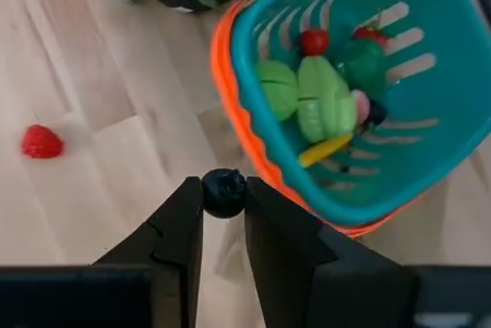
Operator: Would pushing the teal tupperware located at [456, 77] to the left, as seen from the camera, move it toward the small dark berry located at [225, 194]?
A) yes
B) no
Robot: A)
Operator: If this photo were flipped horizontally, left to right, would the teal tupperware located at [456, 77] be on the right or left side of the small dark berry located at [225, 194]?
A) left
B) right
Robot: A)
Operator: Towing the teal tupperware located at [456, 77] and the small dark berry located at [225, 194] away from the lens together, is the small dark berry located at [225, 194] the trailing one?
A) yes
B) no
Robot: A)
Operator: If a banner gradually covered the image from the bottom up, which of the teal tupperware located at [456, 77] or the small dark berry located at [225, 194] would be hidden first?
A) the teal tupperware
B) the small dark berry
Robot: B)
